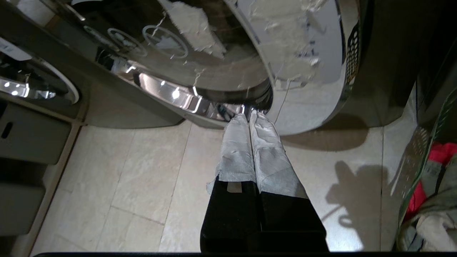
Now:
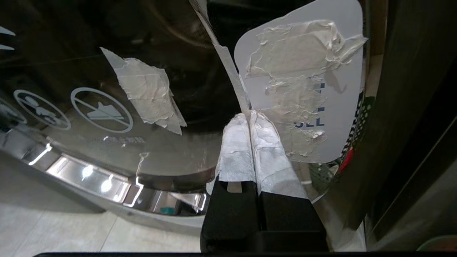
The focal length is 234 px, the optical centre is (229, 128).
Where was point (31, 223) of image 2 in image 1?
[130, 138]
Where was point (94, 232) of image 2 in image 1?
[176, 139]
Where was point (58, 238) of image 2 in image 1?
[151, 146]
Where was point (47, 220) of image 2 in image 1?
[140, 135]
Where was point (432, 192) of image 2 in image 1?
out of view
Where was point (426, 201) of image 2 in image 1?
out of view
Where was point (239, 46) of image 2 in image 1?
out of view
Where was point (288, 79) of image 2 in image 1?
moved
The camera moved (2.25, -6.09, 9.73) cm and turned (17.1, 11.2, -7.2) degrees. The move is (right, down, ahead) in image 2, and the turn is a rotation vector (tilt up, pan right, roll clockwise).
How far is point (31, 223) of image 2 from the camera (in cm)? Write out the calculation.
Same point in image 1: (130, 138)
Lens distortion: small
With the camera's turn undone = (130, 138) rotated by (-17.1, -11.2, 7.2) degrees = (57, 198)
Shift in x = 57 - 31 = 26 px
Pixels from centre = 57 - 229 = -172 px
Depth = (focal length * move right - pixels from centre * move ahead) / shift = (234 * 2.25 - (-172) * 9.73) / 26 = (526.5 - (-1673.56)) / 26 = 2200.06 / 26 = 84.6 cm
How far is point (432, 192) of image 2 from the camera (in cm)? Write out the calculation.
Same point in image 1: out of view, so can't triangulate
Depth by eye: about 26.9 cm
